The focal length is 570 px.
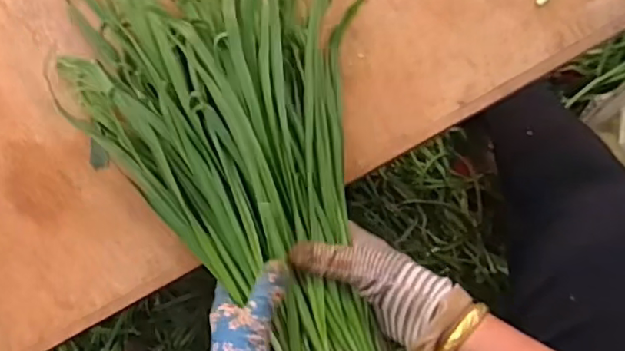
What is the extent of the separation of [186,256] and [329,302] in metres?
0.135

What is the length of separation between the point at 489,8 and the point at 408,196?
1.057 ft

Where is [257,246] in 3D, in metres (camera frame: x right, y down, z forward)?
(-0.044, 0.057, 0.455)

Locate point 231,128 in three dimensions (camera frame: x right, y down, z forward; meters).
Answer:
(-0.067, -0.038, 0.465)

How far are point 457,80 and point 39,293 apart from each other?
42.5 centimetres

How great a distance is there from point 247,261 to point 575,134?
1.377 feet

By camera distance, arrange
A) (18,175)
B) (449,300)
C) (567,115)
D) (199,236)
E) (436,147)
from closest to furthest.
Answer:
(449,300) < (199,236) < (18,175) < (567,115) < (436,147)

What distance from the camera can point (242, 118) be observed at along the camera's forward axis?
46.6 centimetres

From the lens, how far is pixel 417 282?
1.426 feet

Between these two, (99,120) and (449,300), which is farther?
(99,120)

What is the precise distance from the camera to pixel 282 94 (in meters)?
0.475

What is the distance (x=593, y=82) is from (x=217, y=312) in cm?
72.3

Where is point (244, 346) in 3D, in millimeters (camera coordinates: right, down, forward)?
(-50, 126, 415)

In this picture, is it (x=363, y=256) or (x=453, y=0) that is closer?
(x=363, y=256)

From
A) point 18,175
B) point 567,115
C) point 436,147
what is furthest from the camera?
point 436,147

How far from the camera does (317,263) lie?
1.427 feet

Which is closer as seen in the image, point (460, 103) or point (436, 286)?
point (436, 286)

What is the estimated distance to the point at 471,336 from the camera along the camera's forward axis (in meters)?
0.413

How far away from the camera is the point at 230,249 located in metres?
0.462

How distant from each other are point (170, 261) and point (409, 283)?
0.207 m

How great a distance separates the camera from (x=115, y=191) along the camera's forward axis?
51.8 centimetres

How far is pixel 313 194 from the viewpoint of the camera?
1.552 ft

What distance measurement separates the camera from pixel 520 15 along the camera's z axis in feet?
1.818
